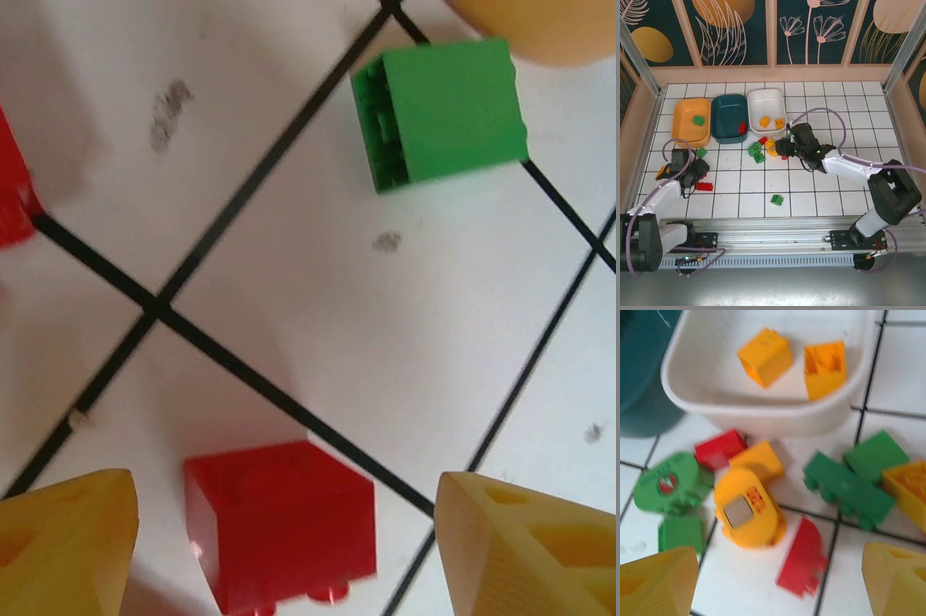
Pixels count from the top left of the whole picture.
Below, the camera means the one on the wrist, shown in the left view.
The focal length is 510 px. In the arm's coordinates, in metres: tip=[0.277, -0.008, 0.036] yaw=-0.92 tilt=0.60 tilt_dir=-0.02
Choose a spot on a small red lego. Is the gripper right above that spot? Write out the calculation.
Small red lego: pixel (279, 521)
Where the gripper would land: (284, 494)
Error right in the image ~ -0.001 m
Error up in the image ~ -0.005 m
Image right, in the arm's axes = (cos(yaw), sin(yaw)) = (cos(-0.92), sin(-0.92)) = (0.606, -0.796)
Image up, in the arm's axes = (-sin(yaw), cos(yaw)) = (0.796, 0.606)
Move = error right * image right + error up * image up = -0.001 * (0.606, -0.796) + (-0.005) * (0.796, 0.606) = (-0.005, -0.002) m
Goal = tip + move = (0.277, -0.008) + (-0.005, -0.002) = (0.272, -0.010) m
Distance to move = sqrt((-0.005)**2 + (-0.002)**2) = 0.005 m
Lined up (within 0.02 m)? 0.005 < 0.02, so yes
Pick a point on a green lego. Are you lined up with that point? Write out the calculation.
Green lego: pixel (444, 112)
Where the gripper would land: (284, 494)
Error right in the image ~ 0.047 m
Error up in the image ~ 0.081 m
Image right, in the arm's axes = (cos(yaw), sin(yaw)) = (cos(-0.92), sin(-0.92)) = (0.606, -0.796)
Image up, in the arm's axes = (-sin(yaw), cos(yaw)) = (0.796, 0.606)
Move = error right * image right + error up * image up = 0.047 * (0.606, -0.796) + 0.081 * (0.796, 0.606) = (0.093, 0.012) m
Goal = tip + move = (0.277, -0.008) + (0.093, 0.012) = (0.370, 0.004) m
Distance to move = sqrt(0.093**2 + 0.012**2) = 0.094 m
Lined up (within 0.02 m)? 0.094 >= 0.02, so no
